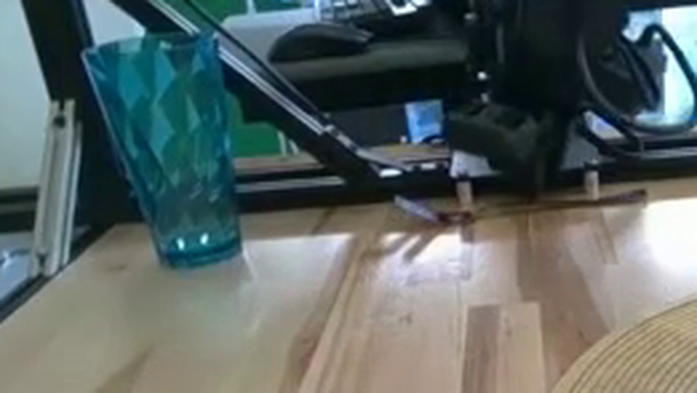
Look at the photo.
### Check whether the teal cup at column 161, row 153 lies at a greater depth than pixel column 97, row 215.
no

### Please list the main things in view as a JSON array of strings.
["translucent teal tumbler", "wooden tabletop", "round woven mat", "dark frame bars", "black cables", "black equipment", "dark computer mouse"]

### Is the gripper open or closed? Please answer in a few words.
It cannot be determined clearly.

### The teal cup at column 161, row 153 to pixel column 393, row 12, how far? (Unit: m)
0.598 meters

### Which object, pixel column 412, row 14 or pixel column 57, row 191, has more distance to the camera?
pixel column 412, row 14

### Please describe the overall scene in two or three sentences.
A translucent teal tumbler with a faceted pattern stands on a light wooden tabletop, and part of a round woven mat is visible in the lower right corner. Behind the tabletop are dark frame bars, cables and other black equipment. The background also contains a dark computer mouse and some green areas, and the image is somewhat blurry.

